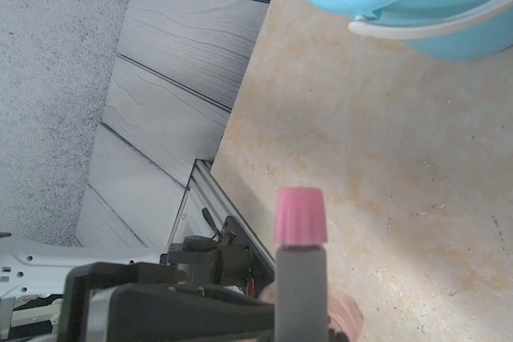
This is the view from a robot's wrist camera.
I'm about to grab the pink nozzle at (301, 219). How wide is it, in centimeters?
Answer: Around 1.4 centimeters
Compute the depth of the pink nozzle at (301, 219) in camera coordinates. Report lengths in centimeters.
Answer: Around 8.7 centimeters
